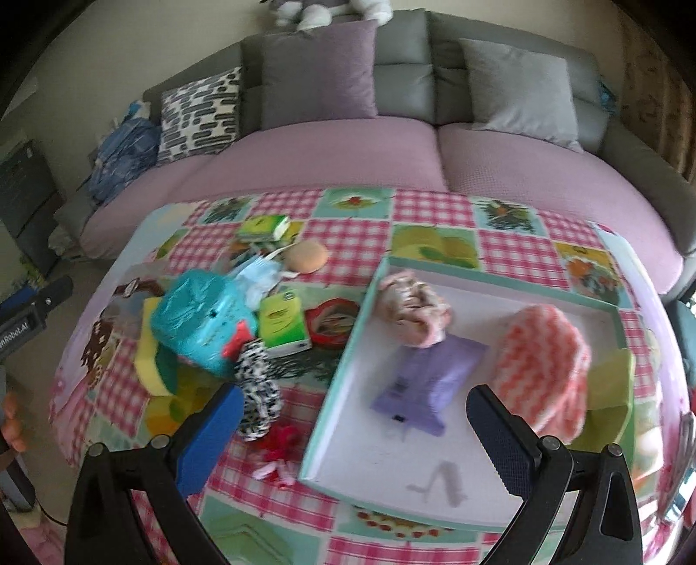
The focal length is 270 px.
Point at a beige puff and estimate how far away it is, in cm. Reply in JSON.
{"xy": [307, 257], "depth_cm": 31.6}
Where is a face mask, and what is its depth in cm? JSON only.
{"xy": [261, 278], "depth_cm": 30.2}
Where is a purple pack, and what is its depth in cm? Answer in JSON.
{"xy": [429, 383], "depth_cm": 19.3}
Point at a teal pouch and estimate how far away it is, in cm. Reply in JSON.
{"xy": [202, 320], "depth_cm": 18.8}
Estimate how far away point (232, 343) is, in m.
0.22
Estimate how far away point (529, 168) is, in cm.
44.7
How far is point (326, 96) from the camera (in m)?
0.65
